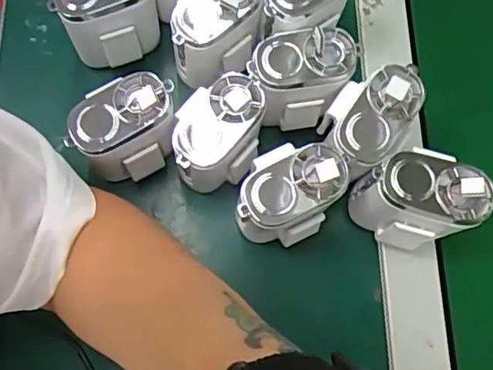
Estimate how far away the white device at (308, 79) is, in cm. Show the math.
Opposite edges: (246, 69), (356, 69)
True size ≈ 7.9 cm
Size in pixels = 356 - 246 = 110 px
Focal length ≈ 540 px
Depth = focal length · true size / size in pixels = 540 · 7.9 / 110 = 38.8 cm
